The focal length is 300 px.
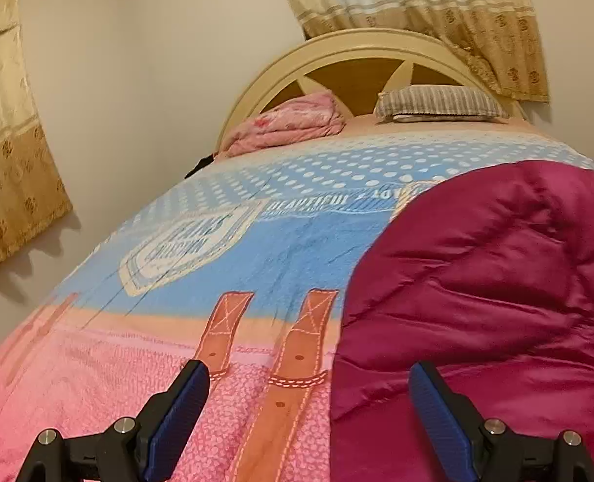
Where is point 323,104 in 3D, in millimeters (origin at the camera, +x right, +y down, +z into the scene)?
(132, -710, 1448)

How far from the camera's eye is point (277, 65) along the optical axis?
1545mm

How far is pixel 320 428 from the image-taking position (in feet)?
0.646

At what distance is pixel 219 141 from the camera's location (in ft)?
6.202

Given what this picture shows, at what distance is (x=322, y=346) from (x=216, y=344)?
120 mm

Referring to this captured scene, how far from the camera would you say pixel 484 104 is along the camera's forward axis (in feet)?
3.491

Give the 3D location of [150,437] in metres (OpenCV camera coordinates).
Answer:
(-0.039, 0.049, 0.059)

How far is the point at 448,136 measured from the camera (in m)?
0.896

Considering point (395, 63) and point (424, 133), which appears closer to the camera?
point (424, 133)

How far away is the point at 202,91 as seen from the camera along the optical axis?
1772 millimetres

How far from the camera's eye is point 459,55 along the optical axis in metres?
1.212

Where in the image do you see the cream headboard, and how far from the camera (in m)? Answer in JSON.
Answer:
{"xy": [354, 50], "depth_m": 1.385}

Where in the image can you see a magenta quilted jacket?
(515, 317)

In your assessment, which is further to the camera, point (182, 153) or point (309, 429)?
point (182, 153)

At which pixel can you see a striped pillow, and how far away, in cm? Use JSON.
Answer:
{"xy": [439, 103], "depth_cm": 114.7}

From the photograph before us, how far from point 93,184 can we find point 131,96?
2.362ft

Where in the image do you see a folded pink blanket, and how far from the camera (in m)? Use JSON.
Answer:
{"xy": [290, 123], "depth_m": 1.284}

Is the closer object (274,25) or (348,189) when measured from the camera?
(348,189)

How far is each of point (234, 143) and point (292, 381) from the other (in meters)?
1.292

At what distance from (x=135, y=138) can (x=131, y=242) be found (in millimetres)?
1456

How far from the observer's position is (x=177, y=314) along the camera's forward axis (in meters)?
0.378
